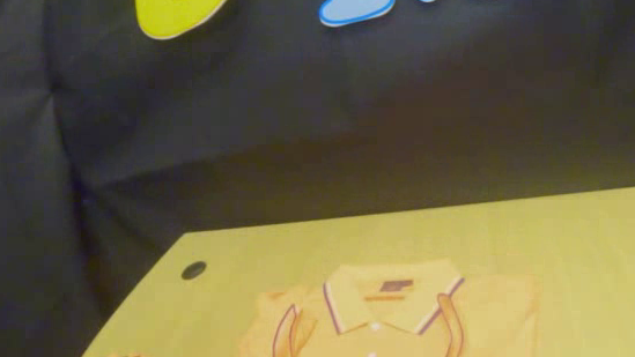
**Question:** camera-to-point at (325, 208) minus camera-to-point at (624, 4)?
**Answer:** About 33 cm

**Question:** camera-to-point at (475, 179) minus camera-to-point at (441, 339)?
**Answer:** About 21 cm

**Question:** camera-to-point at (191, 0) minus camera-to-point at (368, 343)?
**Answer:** About 20 cm

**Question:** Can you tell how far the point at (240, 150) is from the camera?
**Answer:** About 63 cm

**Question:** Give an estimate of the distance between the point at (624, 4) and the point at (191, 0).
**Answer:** About 64 cm

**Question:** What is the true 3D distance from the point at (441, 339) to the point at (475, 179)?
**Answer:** About 30 cm

